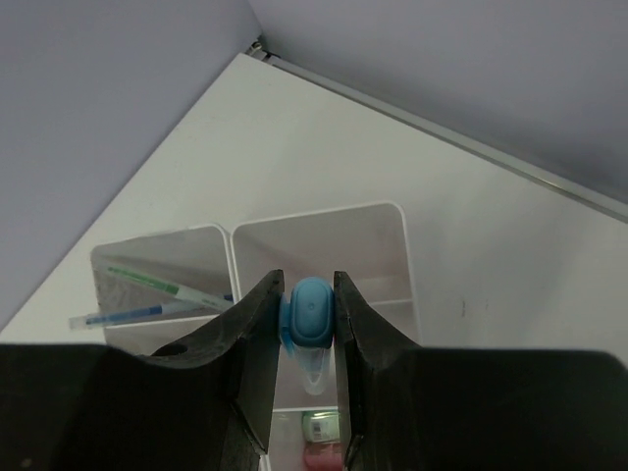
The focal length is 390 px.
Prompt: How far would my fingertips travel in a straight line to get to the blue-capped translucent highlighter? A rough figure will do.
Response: The blue-capped translucent highlighter lies roughly 3 centimeters from the fingertips.

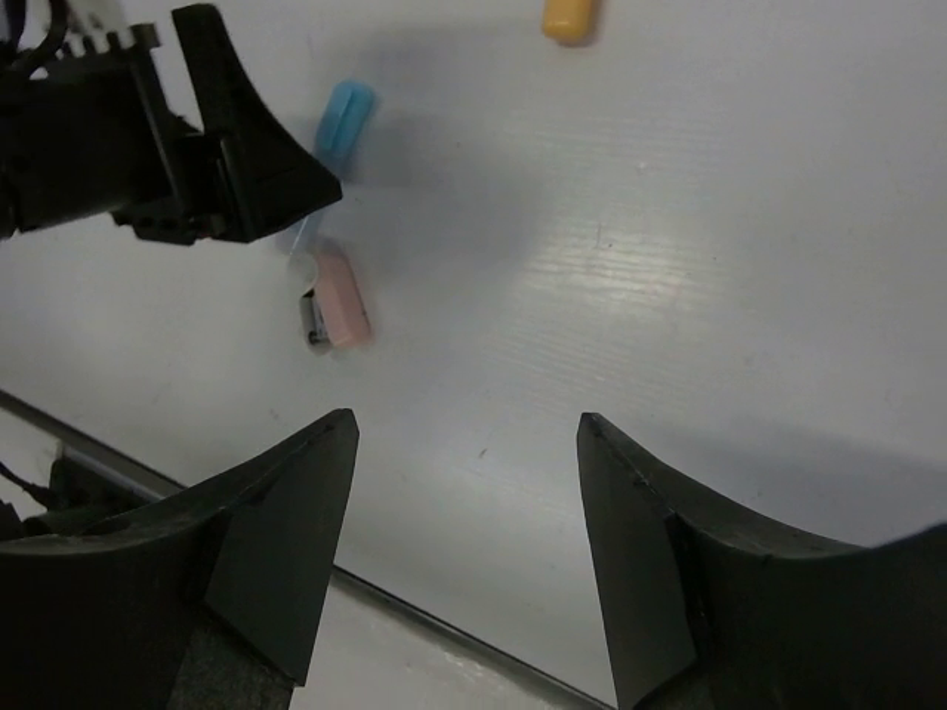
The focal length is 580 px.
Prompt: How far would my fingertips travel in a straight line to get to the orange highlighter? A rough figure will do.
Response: The orange highlighter lies roughly 24 centimeters from the fingertips.

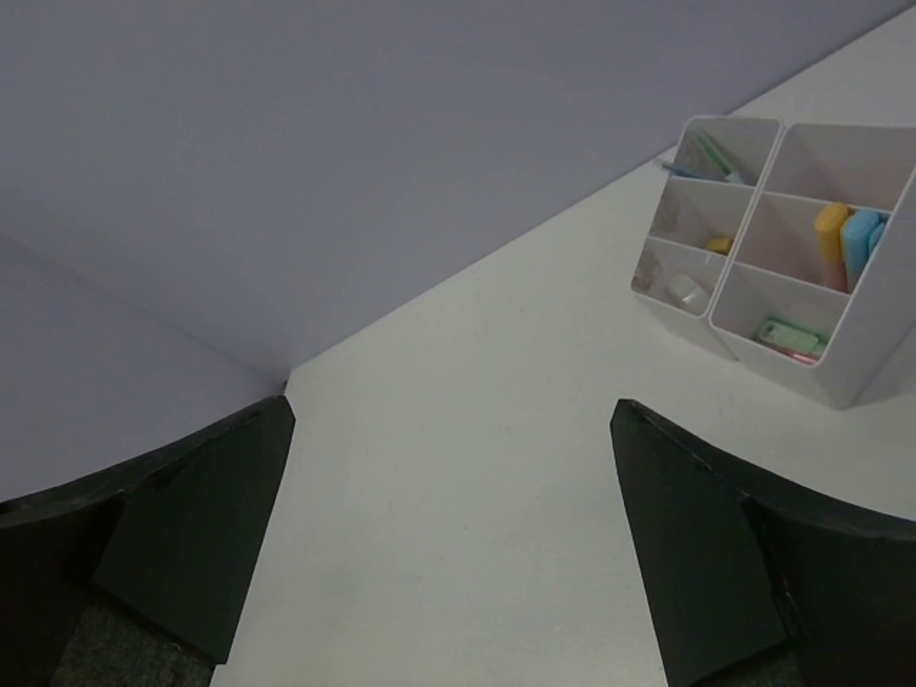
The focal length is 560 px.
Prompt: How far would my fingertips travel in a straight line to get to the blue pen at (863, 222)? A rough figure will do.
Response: The blue pen at (863, 222) lies roughly 33 centimeters from the fingertips.

